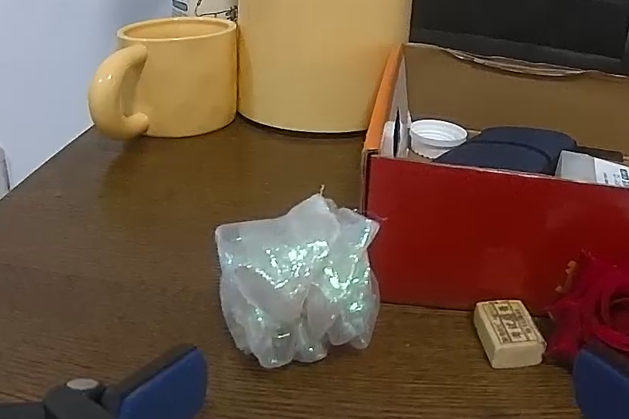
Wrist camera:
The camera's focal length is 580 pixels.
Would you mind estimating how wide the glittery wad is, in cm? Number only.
5.3
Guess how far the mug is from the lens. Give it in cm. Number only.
39.2
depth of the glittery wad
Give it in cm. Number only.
18.8
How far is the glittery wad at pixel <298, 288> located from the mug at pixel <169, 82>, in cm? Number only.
26.9
